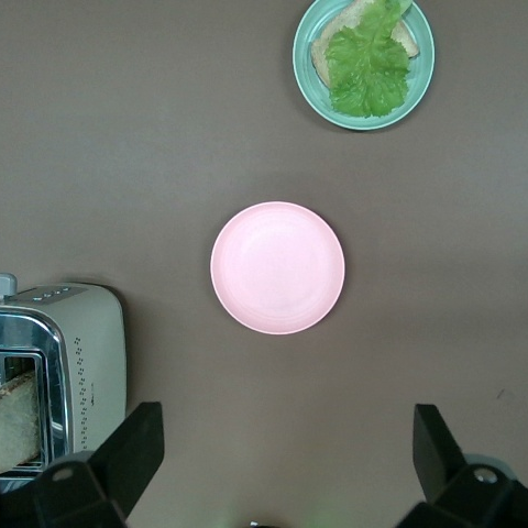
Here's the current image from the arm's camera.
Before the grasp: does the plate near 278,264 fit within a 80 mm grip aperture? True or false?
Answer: False.
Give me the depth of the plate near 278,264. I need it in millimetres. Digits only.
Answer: 657
